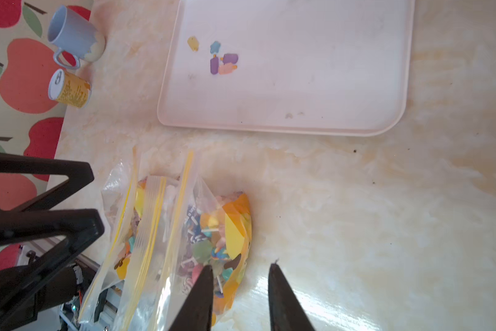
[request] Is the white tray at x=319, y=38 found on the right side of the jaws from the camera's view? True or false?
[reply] true
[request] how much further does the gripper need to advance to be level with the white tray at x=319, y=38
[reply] 26.2 cm forward.
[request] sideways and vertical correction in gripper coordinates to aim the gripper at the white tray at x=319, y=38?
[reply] 11.0 cm right; 10.0 cm up.
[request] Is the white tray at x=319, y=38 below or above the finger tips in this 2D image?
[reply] Above.
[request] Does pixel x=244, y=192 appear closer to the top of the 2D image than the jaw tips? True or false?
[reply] True.
